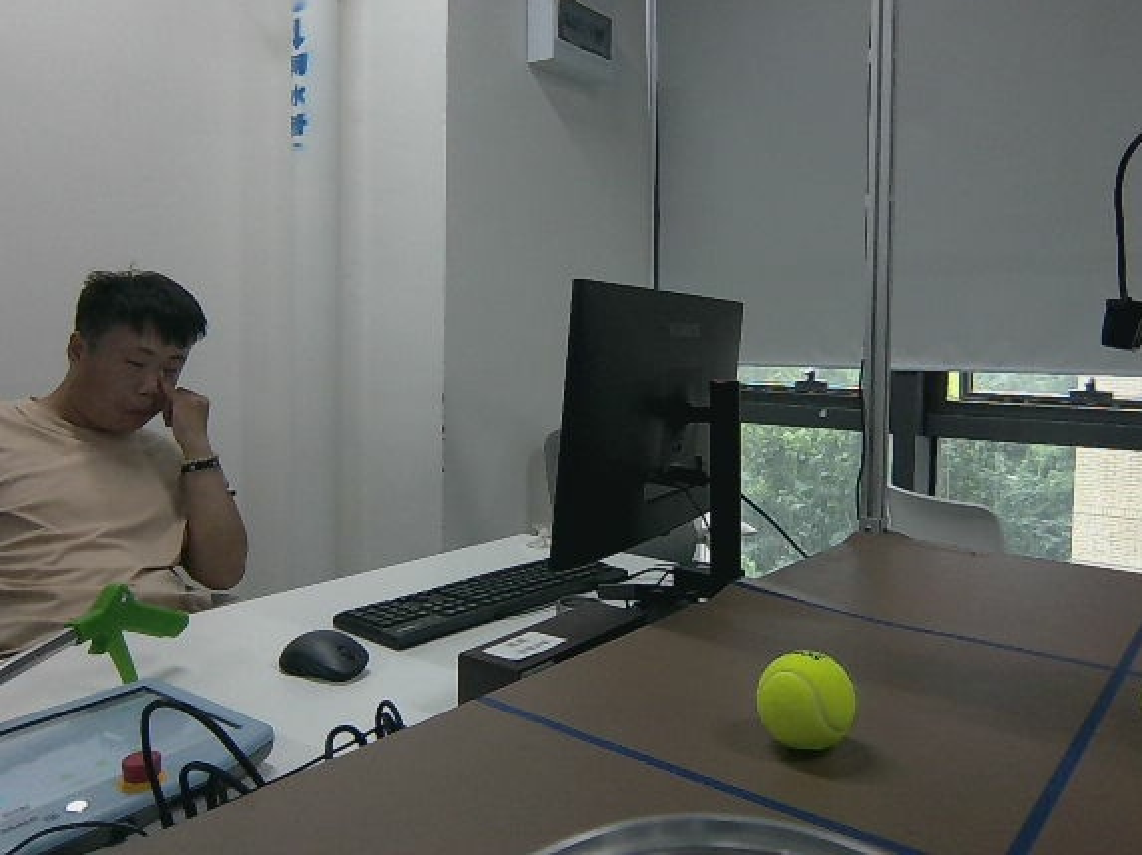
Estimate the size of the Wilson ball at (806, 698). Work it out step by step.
Real size ≈ 6.6 cm
Opposite edges: (806, 650), (806, 750)
Size in pixels = 750 − 650 = 100 px
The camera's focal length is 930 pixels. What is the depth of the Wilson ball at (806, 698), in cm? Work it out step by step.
Distance = focal length × real size ÷ size in pixels = 930 × 6.6 ÷ 100 = 61.4 cm
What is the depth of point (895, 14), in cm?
136.3
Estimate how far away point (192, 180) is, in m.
2.484
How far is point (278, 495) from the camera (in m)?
2.581
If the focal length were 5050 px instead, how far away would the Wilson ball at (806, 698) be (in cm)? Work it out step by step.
Distance = focal length × real size ÷ size in pixels = 5050 × 6.6 ÷ 100 = 333.3 cm
